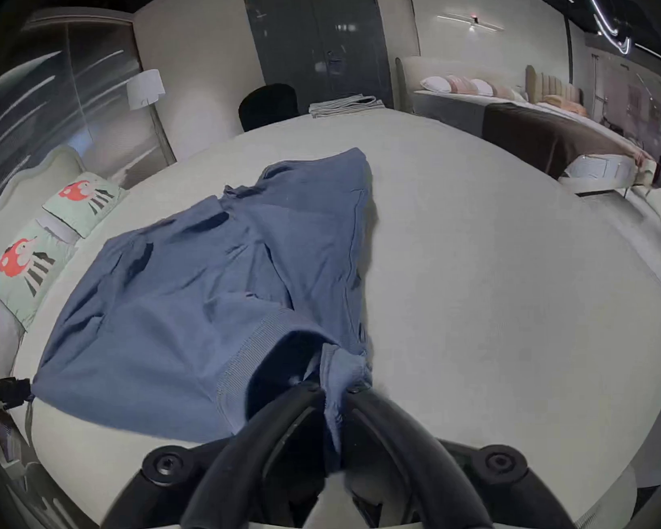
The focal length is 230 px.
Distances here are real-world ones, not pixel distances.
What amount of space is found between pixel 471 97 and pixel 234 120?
2416 mm

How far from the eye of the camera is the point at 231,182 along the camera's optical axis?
0.408 meters

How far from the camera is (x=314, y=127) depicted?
674mm

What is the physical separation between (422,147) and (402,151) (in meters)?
0.045

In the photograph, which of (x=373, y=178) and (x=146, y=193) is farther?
(x=146, y=193)

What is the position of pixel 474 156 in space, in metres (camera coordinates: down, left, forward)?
(-0.189, -0.247, 0.317)

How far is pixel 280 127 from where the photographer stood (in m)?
0.868

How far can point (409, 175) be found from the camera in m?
0.287

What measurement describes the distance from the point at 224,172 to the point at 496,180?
0.553 m

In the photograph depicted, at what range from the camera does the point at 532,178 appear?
0.809ft

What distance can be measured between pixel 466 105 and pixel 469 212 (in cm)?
183.0

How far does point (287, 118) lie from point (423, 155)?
5.240 feet

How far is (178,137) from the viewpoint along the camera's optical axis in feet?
6.809

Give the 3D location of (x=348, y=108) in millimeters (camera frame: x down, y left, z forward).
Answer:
(-652, -70, 817)

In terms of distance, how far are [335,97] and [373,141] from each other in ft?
8.115

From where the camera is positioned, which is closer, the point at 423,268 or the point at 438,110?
the point at 423,268

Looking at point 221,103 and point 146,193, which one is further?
point 221,103

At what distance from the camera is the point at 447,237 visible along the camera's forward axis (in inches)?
7.38

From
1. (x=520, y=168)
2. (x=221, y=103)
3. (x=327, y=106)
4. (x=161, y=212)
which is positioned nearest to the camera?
(x=520, y=168)

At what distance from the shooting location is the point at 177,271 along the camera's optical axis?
8.69 inches

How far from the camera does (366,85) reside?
2175 millimetres

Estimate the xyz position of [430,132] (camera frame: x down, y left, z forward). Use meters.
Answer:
(-0.310, -0.231, 0.447)

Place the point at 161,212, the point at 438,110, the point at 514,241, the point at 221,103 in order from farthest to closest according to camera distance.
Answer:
the point at 221,103 > the point at 438,110 > the point at 161,212 > the point at 514,241
